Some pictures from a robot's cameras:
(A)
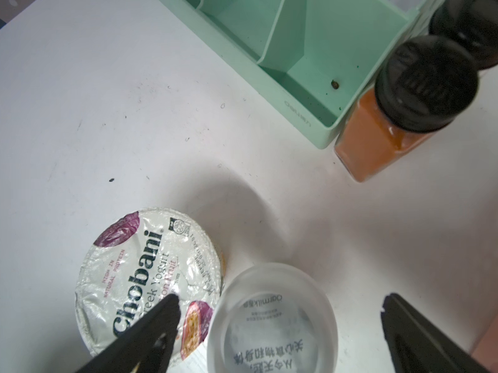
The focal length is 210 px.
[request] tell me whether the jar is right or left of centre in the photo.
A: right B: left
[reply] A
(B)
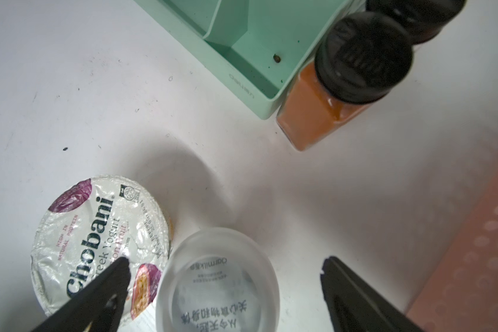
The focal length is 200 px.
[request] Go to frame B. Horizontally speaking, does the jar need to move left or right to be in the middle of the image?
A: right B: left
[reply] B
